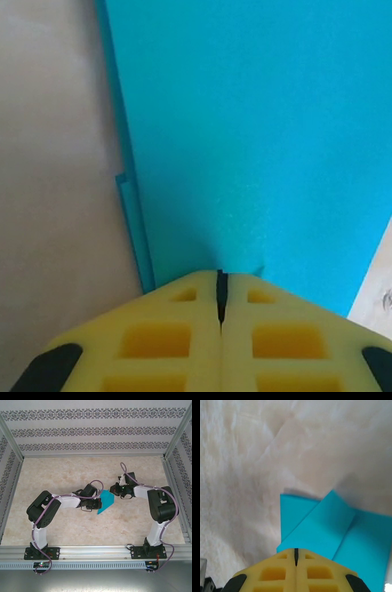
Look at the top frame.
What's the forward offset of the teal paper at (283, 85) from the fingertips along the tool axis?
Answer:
Around 0.9 in to go.
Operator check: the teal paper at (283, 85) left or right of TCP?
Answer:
I'm going with right.
